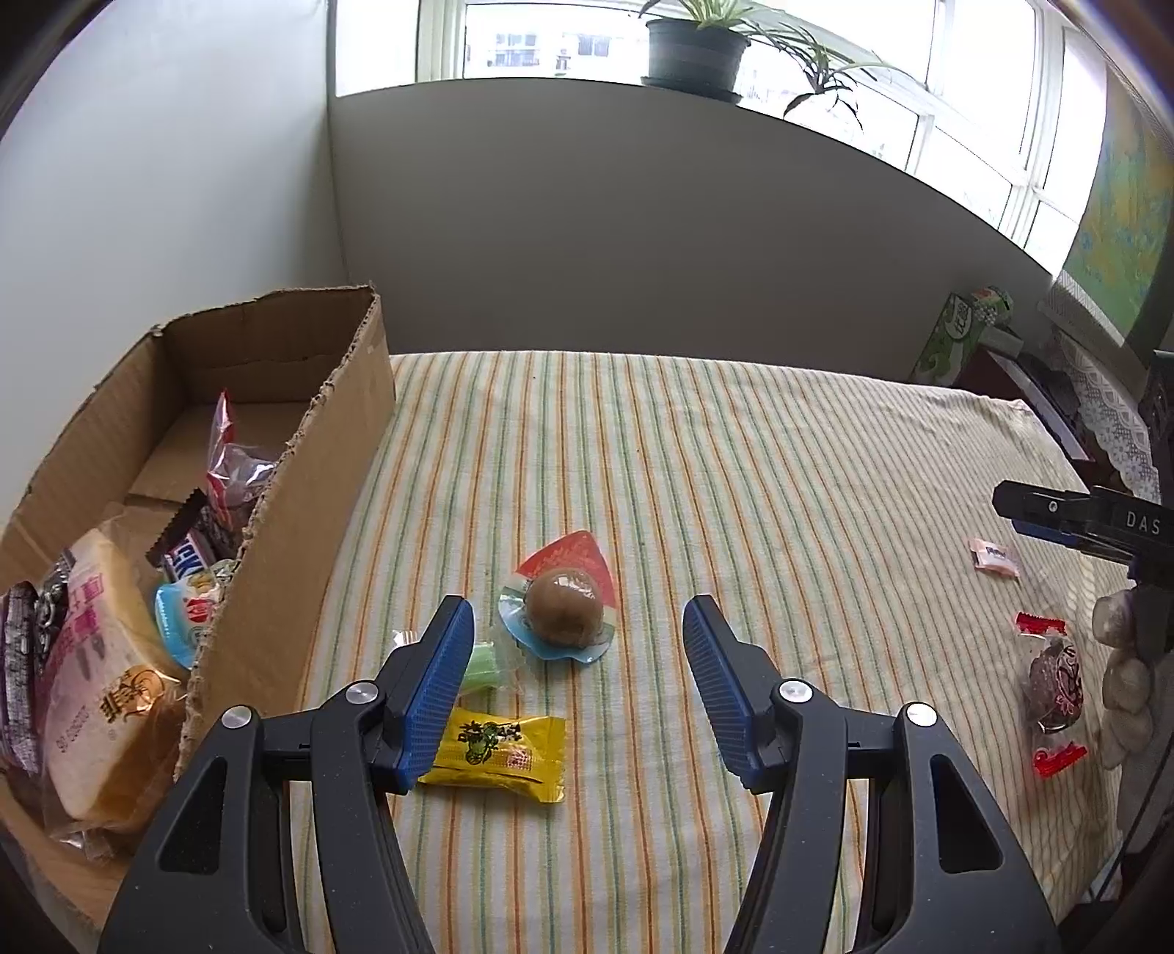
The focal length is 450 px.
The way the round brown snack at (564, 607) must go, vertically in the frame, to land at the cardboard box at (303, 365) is up.
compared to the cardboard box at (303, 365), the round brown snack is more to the right in this shot.
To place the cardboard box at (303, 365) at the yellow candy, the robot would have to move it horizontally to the right in the image.
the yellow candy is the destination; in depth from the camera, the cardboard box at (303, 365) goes closer
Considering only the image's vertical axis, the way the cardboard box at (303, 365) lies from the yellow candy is up.
